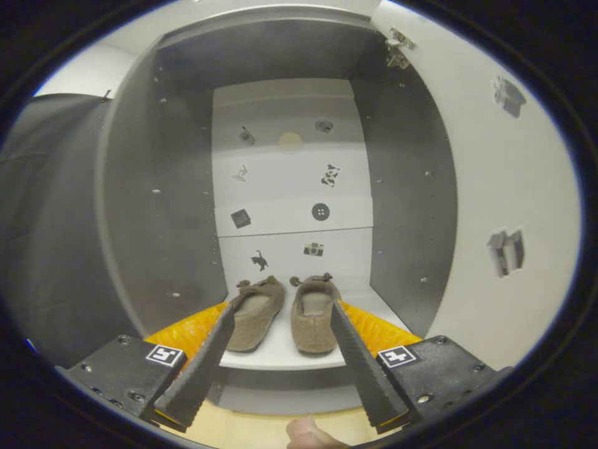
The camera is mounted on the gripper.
depth check: the spot at pixel column 204, row 182 vs the spot at pixel column 123, row 141, which is farther
=> the spot at pixel column 204, row 182
Can you tell how far the spot at pixel column 338, row 205 is from the camera (mm)? No need to be exact.
=> The camera is 440 mm from the spot at pixel column 338, row 205.
Find the depth of the spot at pixel column 291, row 280. (Unit: mm) No need to be exact.
=> Looks like 449 mm.
